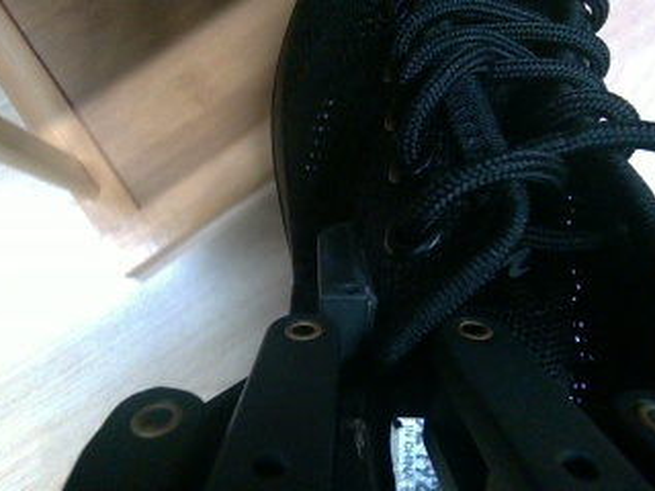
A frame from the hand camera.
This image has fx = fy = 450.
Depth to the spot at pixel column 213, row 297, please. 0.191 m
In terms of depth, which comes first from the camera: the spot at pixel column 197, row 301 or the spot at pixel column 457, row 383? The spot at pixel column 457, row 383
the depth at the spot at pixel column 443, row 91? 0.099 m
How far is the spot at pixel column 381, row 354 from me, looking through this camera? 0.081 m
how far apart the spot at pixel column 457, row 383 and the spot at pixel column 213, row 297 0.142 m
